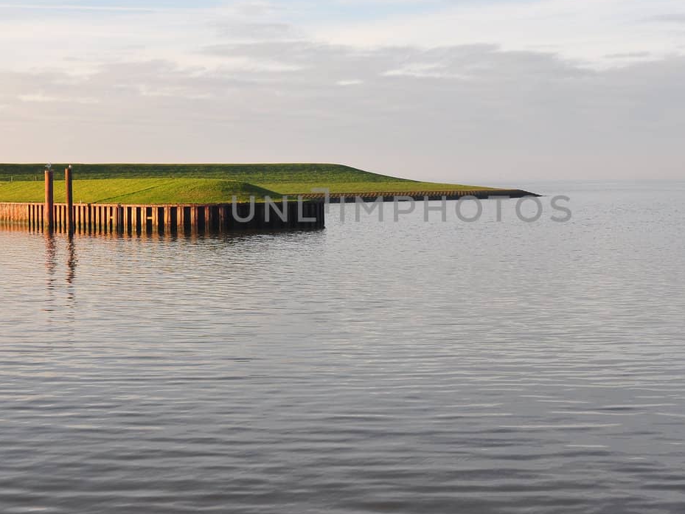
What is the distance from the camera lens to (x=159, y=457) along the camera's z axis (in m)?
14.5

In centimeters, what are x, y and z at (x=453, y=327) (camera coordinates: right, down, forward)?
(303, 191, 2796)

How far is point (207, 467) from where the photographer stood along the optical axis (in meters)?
14.0

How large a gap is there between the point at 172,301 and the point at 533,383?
56.4 ft

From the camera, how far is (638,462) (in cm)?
1377

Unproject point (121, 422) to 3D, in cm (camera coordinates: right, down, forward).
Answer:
(-353, 264, 1678)

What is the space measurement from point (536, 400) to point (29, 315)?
18325 millimetres

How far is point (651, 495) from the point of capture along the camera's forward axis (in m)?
12.3

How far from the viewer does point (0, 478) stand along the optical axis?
1366 cm

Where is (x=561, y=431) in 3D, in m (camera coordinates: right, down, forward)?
(3.37, 2.67, 15.72)

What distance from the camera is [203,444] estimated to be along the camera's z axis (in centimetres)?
1521

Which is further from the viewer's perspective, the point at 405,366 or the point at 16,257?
the point at 16,257

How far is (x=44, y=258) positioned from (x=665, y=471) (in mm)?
46856

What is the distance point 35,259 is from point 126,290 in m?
18.7

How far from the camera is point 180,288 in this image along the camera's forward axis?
38277 millimetres

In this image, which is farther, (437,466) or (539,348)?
(539,348)

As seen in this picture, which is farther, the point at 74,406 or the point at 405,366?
the point at 405,366

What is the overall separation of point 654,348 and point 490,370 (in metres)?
5.12

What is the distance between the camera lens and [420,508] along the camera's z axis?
12029mm

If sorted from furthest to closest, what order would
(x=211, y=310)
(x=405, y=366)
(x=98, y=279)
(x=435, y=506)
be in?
(x=98, y=279) → (x=211, y=310) → (x=405, y=366) → (x=435, y=506)

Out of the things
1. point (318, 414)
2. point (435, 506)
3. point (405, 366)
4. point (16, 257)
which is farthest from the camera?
point (16, 257)

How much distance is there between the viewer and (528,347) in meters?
24.2

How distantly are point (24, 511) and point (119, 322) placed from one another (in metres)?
17.3
